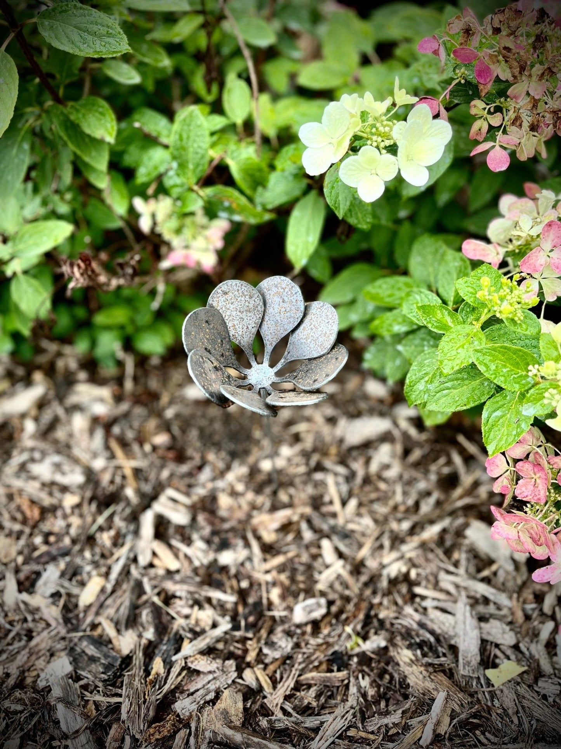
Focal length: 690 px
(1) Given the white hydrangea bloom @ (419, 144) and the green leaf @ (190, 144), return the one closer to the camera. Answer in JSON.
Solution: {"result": "white hydrangea bloom"}
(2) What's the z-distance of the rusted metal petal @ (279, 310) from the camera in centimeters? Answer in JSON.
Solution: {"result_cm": 43.7}
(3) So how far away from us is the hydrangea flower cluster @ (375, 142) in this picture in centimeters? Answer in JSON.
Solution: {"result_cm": 39.9}
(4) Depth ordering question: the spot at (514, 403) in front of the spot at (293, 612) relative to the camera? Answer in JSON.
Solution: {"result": true}
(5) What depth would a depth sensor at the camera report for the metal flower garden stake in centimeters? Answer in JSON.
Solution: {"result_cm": 44.1}
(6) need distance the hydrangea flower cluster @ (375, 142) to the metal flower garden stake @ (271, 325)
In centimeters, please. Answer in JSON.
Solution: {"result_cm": 12.7}
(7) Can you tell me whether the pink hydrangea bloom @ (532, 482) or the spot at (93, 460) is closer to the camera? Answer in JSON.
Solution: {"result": "pink hydrangea bloom @ (532, 482)"}
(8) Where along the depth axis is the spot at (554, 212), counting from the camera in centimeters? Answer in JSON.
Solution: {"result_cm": 40.9}
